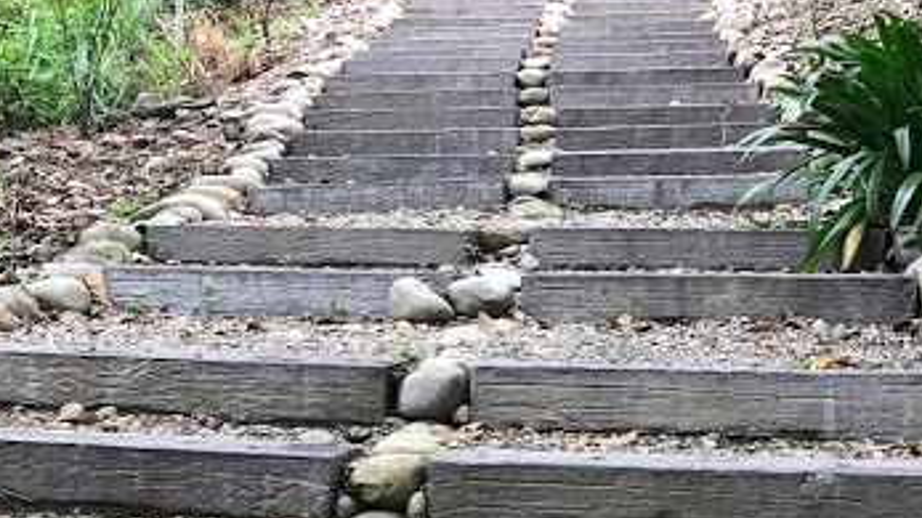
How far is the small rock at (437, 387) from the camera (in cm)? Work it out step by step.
Edges: (397, 391), (470, 391)
Physical size ≈ 14.3 cm
Apparent size = 470 - 397 = 73 px
Focal length ≈ 1560 px
Depth = focal length × physical size / apparent size = 1560 × 14.3 / 73 = 305.6 cm
